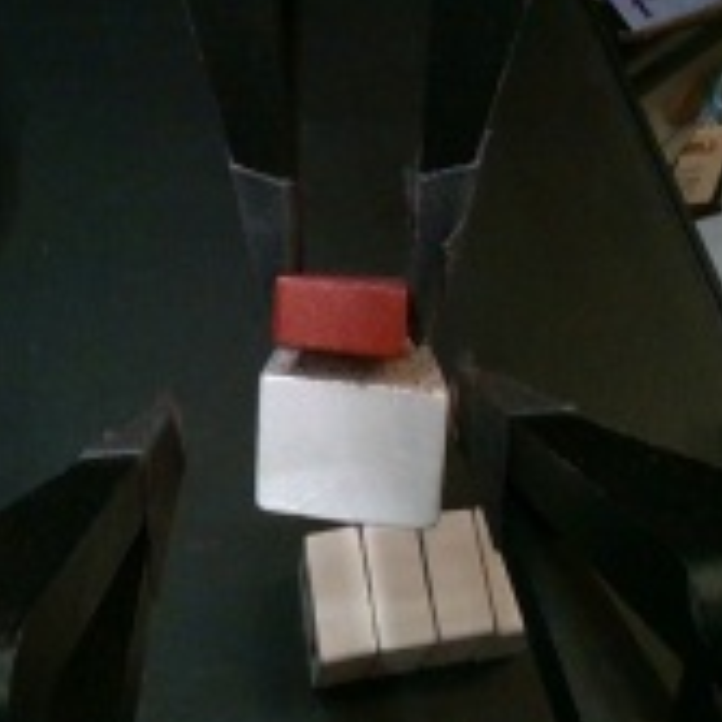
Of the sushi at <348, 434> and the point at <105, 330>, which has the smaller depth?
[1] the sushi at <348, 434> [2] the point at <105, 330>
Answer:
1
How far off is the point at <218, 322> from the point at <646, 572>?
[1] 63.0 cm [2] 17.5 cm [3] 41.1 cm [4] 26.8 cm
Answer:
4
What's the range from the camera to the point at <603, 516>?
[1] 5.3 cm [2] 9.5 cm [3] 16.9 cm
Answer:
2
